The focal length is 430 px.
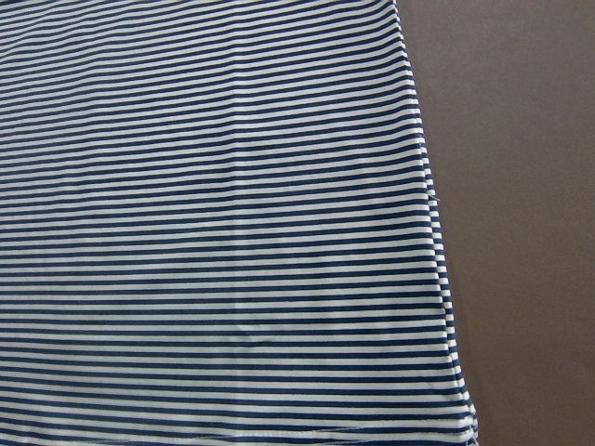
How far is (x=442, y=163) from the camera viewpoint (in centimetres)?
24.9

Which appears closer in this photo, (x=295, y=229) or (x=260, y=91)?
(x=295, y=229)

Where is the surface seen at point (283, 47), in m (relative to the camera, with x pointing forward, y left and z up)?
(0.292, 0.011, 0.118)

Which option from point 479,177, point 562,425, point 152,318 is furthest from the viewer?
point 152,318

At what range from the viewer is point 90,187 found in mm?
297

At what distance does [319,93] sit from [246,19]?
0.269 ft

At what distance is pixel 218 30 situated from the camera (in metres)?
0.31

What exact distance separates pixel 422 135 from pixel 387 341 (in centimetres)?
11.9

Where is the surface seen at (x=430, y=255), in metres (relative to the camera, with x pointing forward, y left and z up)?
(0.234, -0.072, -0.018)

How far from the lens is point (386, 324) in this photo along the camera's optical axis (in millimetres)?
234

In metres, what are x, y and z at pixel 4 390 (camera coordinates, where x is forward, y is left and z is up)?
(0.277, 0.191, -0.110)

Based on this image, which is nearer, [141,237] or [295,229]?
[295,229]

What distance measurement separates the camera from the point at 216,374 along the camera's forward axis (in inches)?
9.84

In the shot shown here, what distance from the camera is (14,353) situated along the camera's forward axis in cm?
28.1

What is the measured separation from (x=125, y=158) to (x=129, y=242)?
0.06m

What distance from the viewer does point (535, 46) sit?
252 millimetres

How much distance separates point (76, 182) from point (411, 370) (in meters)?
0.25

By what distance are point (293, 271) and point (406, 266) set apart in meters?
0.07

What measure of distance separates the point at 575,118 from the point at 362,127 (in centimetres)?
11.8

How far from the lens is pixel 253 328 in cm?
25.1

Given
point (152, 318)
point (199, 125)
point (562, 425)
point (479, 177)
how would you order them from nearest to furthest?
point (562, 425)
point (479, 177)
point (152, 318)
point (199, 125)

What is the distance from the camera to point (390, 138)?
256 mm

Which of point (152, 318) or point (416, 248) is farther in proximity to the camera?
point (152, 318)
